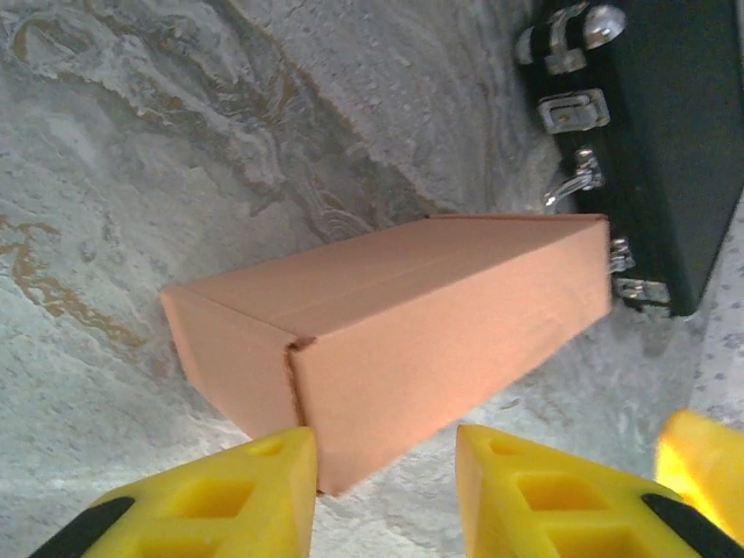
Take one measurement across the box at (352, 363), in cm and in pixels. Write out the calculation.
True size ≈ 16.4 cm
Edge pixels: (209, 402), (609, 296)
Apparent size = √((609 - 209)² + (402 - 296)²) = 414 px
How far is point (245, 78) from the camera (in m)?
0.185
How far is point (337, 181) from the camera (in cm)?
22.1
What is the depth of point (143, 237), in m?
0.169
